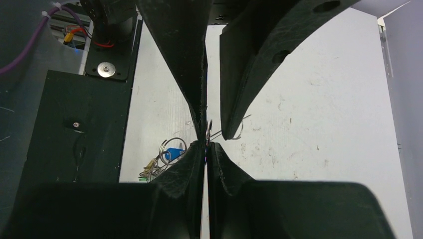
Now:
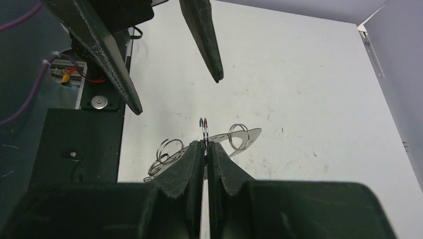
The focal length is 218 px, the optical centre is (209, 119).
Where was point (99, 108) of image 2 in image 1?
[105, 76]
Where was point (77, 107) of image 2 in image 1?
[80, 72]
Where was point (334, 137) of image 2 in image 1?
[338, 133]
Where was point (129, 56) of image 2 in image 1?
[140, 20]
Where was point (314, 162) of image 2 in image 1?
[315, 155]
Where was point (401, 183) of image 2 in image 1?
[389, 183]
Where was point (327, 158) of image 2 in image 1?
[328, 152]
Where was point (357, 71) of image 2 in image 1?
[369, 68]
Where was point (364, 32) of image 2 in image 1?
[382, 26]
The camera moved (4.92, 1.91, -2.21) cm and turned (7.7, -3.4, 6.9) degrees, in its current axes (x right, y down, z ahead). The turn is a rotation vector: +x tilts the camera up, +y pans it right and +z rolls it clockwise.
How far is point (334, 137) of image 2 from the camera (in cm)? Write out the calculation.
In image 1: (338, 133)
Lens distortion: small
Corrected for the turn = (338, 133) rotated by (-7.7, 3.4, -6.9) degrees = (361, 147)
Disparity in x = 361 - 334 = 27 px
Pixels from centre = 361 - 209 = 152 px
Depth = (focal length * move right - pixels from centre * move ahead) / disparity = (218 * 4.92 - 152 * (-2.21)) / 27 = (1072.56 - (-335.92)) / 27 = 1408.48 / 27 = 52.2 cm
